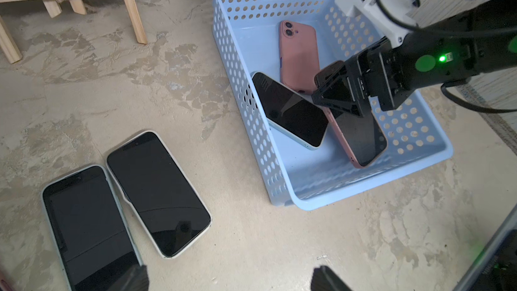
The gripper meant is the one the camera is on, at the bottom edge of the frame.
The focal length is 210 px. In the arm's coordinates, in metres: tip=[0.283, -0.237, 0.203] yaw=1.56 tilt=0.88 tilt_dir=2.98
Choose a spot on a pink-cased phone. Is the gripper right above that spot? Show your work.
Pink-cased phone: pixel (299, 60)
Going straight down, the gripper lands at: (207, 260)
Offset right in the picture ≈ 0.151 m
Offset up in the picture ≈ 0.302 m
Picture right, in the arm's axes = (cos(yaw), sin(yaw)) = (cos(1.56), sin(1.56)) = (0.011, 1.000)
Picture up, in the arm's axes = (-sin(yaw), cos(yaw)) = (-1.000, 0.011)
Move = offset right * picture right + offset up * picture up = 0.151 * (0.011, 1.000) + 0.302 * (-1.000, 0.011) = (-0.300, 0.154) m
New position = tip + move = (0.283, -0.237) + (-0.300, 0.154) = (-0.017, -0.083) m
Length of the move = sqrt((-0.300)^2 + 0.154^2) = 0.337 m
Lined up (within 0.02 m)? 0.337 >= 0.02, so no
